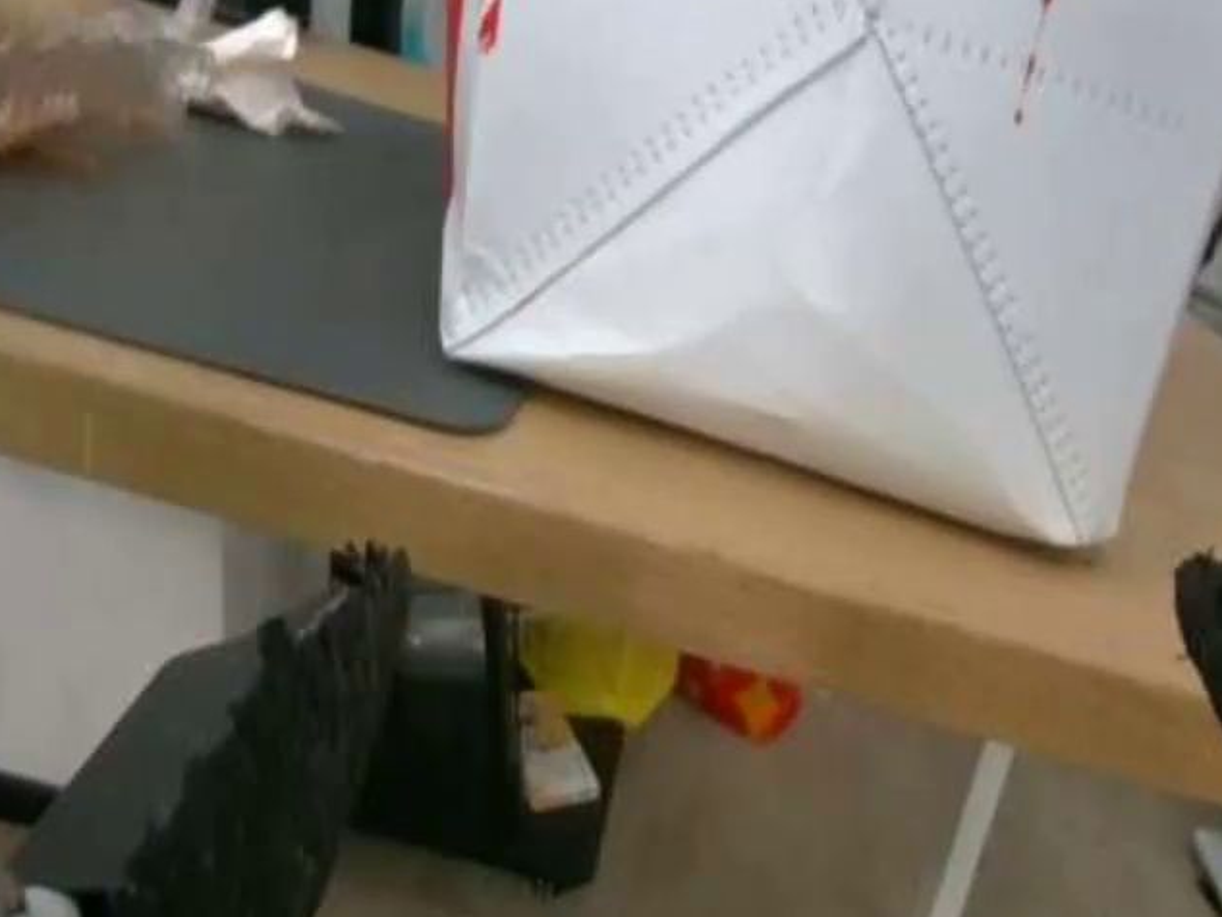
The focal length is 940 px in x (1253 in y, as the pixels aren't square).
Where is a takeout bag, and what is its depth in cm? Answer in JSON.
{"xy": [838, 174], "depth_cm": 25.3}
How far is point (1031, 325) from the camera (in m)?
0.264
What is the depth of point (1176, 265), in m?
0.265
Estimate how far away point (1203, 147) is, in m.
0.254
